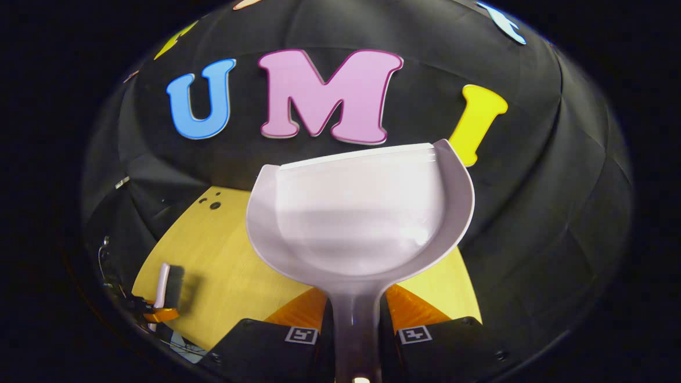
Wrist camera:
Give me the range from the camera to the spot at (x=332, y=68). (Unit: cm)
24.5 centimetres
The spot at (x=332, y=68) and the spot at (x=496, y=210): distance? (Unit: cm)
59.7 centimetres
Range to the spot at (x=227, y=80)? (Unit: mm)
255 millimetres
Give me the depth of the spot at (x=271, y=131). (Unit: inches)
13.3 inches
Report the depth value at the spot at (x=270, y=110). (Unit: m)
0.306 metres
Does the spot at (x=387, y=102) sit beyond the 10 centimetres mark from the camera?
Yes
